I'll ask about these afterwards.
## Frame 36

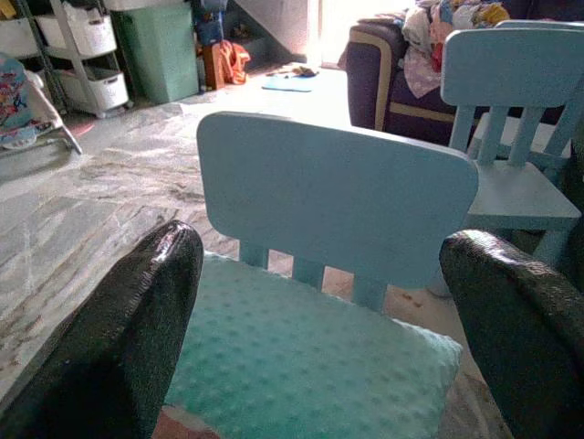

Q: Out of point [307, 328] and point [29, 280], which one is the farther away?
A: Point [29, 280].
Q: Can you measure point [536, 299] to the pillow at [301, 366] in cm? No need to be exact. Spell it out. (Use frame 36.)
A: Thirty-six centimetres.
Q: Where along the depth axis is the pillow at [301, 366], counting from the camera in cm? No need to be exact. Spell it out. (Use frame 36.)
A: Forty centimetres.
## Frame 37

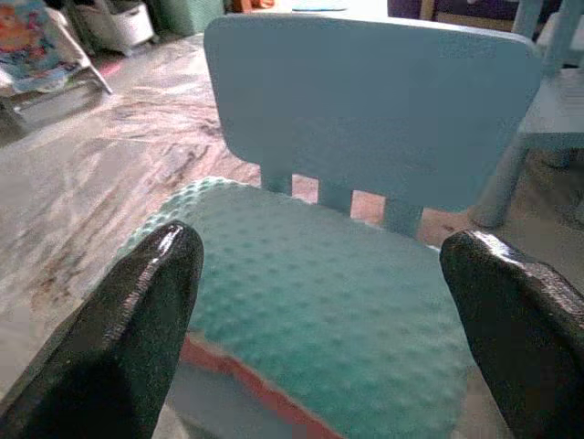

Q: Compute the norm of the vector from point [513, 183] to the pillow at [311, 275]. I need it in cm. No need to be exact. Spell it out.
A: Seventy-eight centimetres.
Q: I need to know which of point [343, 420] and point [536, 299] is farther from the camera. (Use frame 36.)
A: Point [343, 420].
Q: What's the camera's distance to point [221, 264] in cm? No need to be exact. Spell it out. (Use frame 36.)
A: Fifty-four centimetres.
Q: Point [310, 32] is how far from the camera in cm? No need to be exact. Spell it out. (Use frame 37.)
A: Forty-one centimetres.
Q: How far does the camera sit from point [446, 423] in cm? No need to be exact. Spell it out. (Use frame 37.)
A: Thirty-one centimetres.
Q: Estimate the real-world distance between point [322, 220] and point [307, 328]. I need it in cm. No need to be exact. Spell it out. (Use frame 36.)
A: Fifteen centimetres.
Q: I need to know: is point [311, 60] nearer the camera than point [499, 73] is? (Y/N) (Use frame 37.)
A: N.
